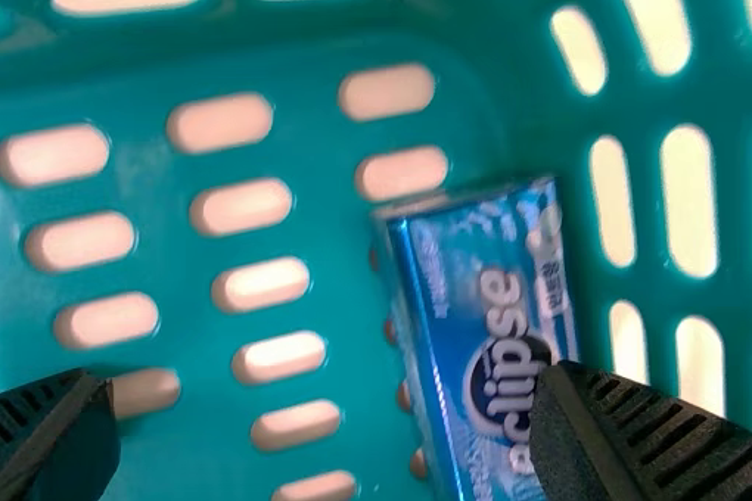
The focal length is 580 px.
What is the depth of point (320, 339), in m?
0.14
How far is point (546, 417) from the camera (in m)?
0.11
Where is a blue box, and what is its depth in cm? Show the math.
Pixel: (481, 335)
Edge pixels: (406, 370), (577, 344)
Size in the image = √((577 - 406)² + (370 - 344)²) = 173 px
Actual size ≈ 3.9 cm
Depth = focal length · actual size / size in the image = 580 · 3.9 / 173 = 13.1 cm
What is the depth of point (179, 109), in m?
0.12
